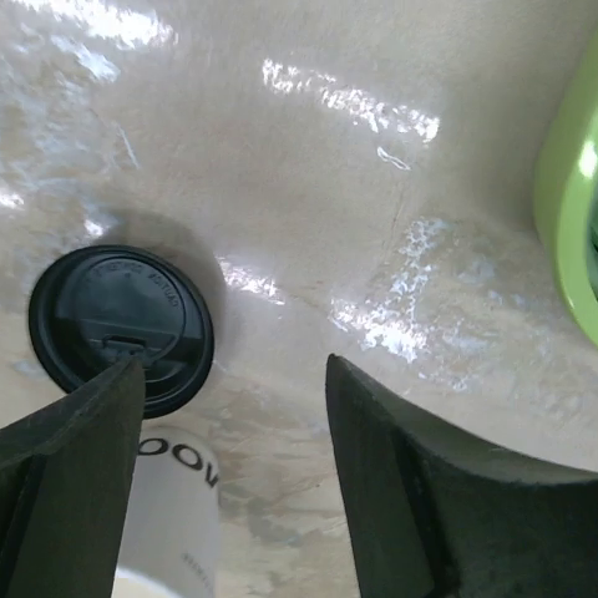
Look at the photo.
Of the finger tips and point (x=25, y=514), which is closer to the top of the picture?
the finger tips
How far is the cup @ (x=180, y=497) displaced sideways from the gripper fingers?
left by 1.0 inches
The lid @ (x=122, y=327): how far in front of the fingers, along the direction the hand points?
3.0 inches
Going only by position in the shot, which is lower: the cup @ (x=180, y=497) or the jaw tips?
the cup @ (x=180, y=497)
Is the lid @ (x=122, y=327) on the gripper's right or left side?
left
